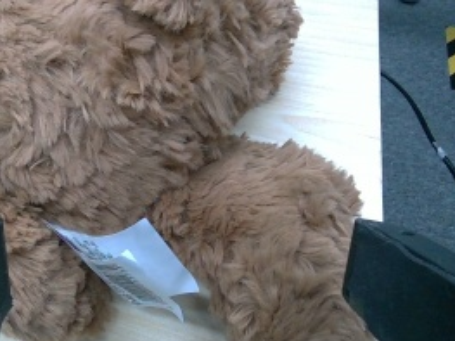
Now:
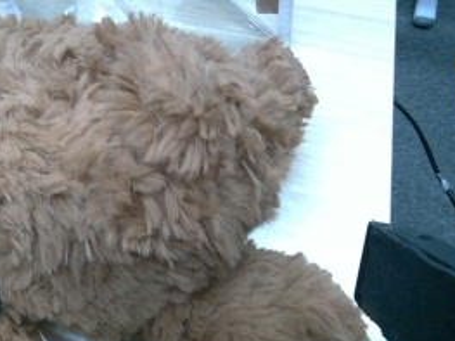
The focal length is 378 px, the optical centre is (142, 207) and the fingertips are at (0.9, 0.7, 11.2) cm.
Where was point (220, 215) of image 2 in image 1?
[209, 75]
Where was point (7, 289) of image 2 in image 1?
[10, 168]
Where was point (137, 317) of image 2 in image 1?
[137, 202]
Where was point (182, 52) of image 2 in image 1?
out of view
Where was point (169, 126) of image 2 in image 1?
out of view
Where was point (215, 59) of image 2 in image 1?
out of view
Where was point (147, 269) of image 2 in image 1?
[143, 136]
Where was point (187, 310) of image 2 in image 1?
[185, 193]
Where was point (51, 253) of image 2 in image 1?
[49, 123]
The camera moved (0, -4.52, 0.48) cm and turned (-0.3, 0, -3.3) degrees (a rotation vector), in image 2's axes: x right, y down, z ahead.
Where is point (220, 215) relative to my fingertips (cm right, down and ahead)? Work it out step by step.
Same point in image 1: (209, 75)
Lens distortion: small
With the camera's turn undone = (209, 75) rotated by (0.3, 0, 3.3) degrees = (217, 77)
Parallax in y = 77 - 215 = -138 px
Pixels from centre = 77 - 207 = -130 px
Depth = (focal length × move down - pixels from centre × move ahead) / parallax = (378 × (-4.52) - (-130) × 0.48) / (-138) = (-1708.56 - (-62.4)) / (-138) = -1646.16 / (-138) = 11.9 cm
Right of the camera = (x - centre x) × depth / focal length = (220 - 142) × 11.9 / 378 = 2.5 cm
Down from the camera = (y - centre y) × depth / focal length = (215 - 207) × 11.9 / 378 = 0.3 cm
From the fingertips = (right, down, depth) - fingertips = (2.5, 0.3, 11.9) - (0.9, 0.7, 11.2) = (1.6, -0.4, 0.7) cm
Between the fingers? maybe
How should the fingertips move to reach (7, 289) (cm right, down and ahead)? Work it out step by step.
Same point in image 1: (10, 168)
Lens distortion: small
With the camera's turn undone = (10, 168) rotated by (0.3, 0, 3.3) degrees = (12, 158)
Parallax in y = 158 - 289 = -131 px
Pixels from centre = 158 - 207 = -49 px
Depth = (focal length × move down - pixels from centre × move ahead) / parallax = (378 × (-4.52) - (-49) × 0.48) / (-131) = (-1708.56 - (-23.52)) / (-131) = -1685.04 / (-131) = 12.9 cm
Right of the camera = (x - centre x) × depth / focal length = (7 - 142) × 12.9 / 378 = -4.6 cm
Down from the camera = (y - centre y) × depth / focal length = (289 - 207) × 12.9 / 378 = 2.8 cm
From the fingertips = (right, down, depth) - fingertips = (-4.6, 2.8, 12.9) - (0.9, 0.7, 11.2) = (-5.5, 2.1, 1.7) cm
Between the fingers? no
